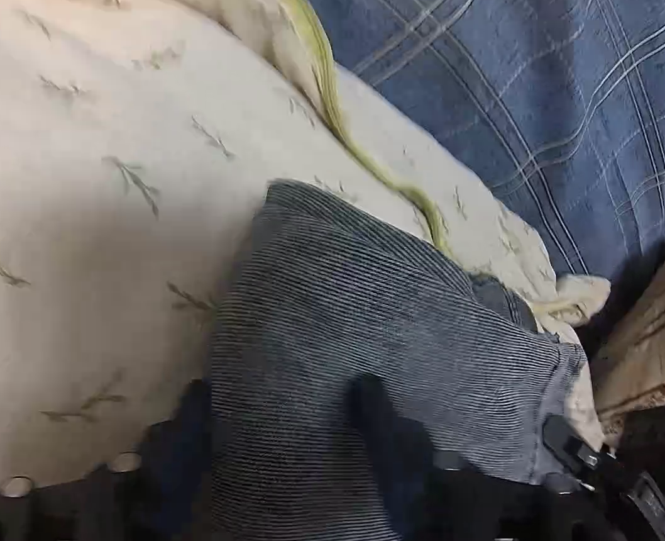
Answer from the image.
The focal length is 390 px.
Q: What distance is the surface at (440,370) from the camera at? [cm]
A: 14.3
Q: So how far away from us is the surface at (476,262) in this picture? [cm]
A: 28.2
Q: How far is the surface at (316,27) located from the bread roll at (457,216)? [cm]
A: not in the image
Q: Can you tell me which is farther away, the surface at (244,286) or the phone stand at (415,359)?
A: not visible
